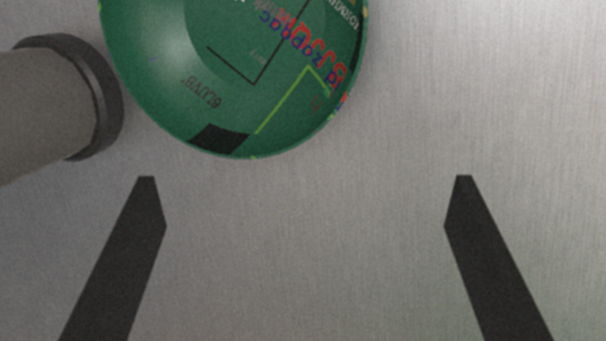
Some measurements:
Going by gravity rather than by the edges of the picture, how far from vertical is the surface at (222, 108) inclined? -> About 54 deg.
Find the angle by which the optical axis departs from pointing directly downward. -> About 30 deg.
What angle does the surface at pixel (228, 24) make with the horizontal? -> About 0 deg.
